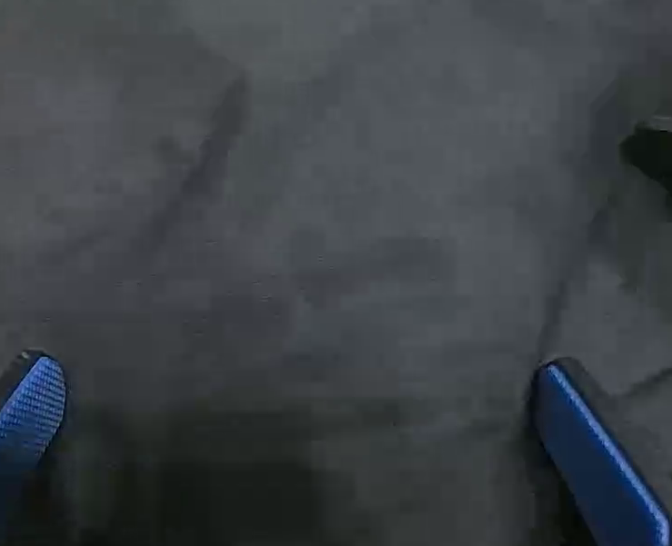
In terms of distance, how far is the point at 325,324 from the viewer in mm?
125

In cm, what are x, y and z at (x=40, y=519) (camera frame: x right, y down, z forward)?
(-6.3, 5.6, 10.3)

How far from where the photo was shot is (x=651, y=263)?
5.52 inches

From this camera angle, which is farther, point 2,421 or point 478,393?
point 478,393

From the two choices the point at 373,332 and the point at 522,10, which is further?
the point at 522,10

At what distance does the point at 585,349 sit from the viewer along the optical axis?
0.423ft

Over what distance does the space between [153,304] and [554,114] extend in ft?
0.41

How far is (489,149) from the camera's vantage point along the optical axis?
146 mm

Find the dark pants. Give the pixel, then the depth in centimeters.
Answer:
[276, 136], 14.2 centimeters

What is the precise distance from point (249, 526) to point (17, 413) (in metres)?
0.05

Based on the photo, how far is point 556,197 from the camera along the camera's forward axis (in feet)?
0.47

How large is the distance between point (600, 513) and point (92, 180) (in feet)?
0.44

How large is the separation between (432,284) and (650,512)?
0.245ft

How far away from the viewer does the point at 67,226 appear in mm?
127

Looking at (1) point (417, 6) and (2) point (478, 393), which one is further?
(1) point (417, 6)

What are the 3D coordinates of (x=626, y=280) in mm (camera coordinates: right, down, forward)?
(78, 4, 137)

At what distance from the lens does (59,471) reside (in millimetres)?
108

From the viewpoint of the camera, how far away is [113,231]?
128 millimetres
